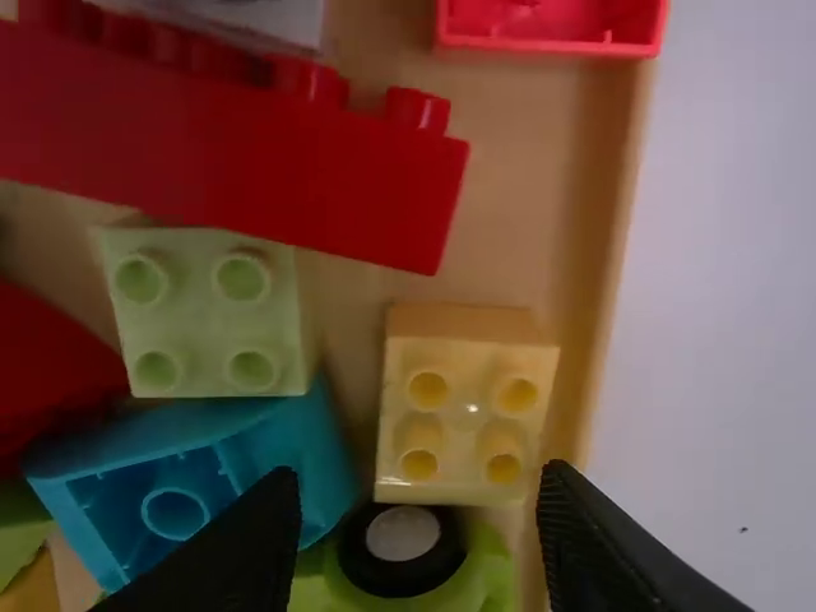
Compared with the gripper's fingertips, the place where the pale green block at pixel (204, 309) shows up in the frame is higher.
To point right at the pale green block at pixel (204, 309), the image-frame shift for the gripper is up.
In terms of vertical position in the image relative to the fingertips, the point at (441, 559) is further down.
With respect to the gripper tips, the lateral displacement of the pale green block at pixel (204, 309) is 3.7 cm left.
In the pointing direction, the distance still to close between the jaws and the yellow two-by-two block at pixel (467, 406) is 0.7 cm.
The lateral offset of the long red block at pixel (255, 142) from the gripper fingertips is 2.2 cm left.
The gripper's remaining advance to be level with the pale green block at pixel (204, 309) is 0.7 cm.
